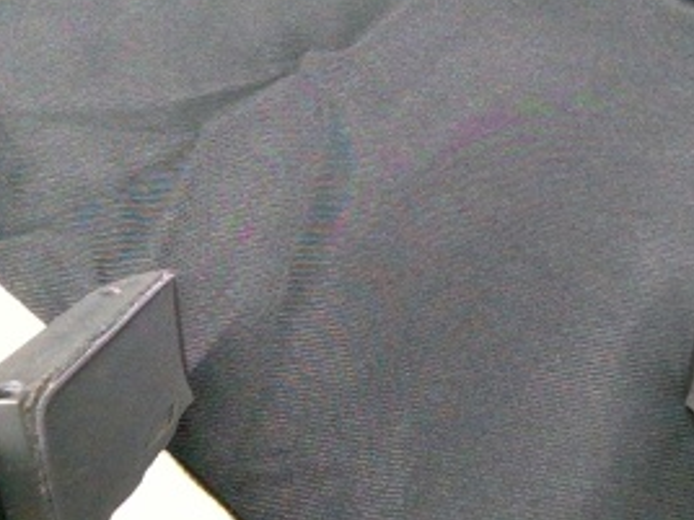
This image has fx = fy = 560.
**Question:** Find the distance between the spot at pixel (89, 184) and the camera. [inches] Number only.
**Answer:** 4.7

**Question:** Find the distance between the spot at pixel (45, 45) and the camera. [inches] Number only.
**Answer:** 5.4

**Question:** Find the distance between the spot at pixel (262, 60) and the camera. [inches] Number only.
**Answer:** 5.3

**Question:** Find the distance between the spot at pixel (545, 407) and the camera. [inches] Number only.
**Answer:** 3.7

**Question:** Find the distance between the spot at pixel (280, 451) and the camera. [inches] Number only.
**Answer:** 3.7

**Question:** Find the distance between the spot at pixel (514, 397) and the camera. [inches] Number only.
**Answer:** 3.8

